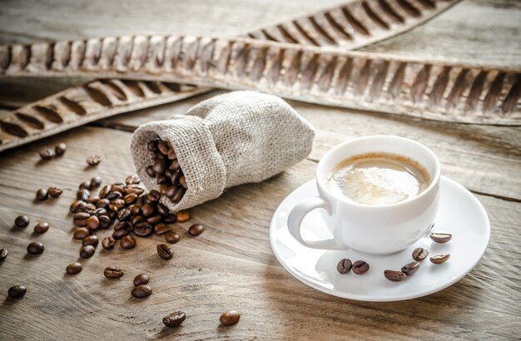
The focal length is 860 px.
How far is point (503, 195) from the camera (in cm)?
54.6
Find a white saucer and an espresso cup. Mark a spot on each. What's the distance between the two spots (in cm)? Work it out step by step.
White saucer: at (374, 281), depth ≈ 47.4 cm
Espresso cup: at (371, 217), depth ≈ 46.3 cm
Difference in the image plane ≈ 3.6 cm
Depth difference = 47.4 - 46.3 = 1.1 cm
Distance = sqrt(difference in the image plane^2 + depth difference^2) = sqrt(3.6^2 + 1.1^2) = 3.8 cm
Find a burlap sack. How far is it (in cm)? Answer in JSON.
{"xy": [226, 143], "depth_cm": 55.1}
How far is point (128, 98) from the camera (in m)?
0.663
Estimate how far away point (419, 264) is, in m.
0.478
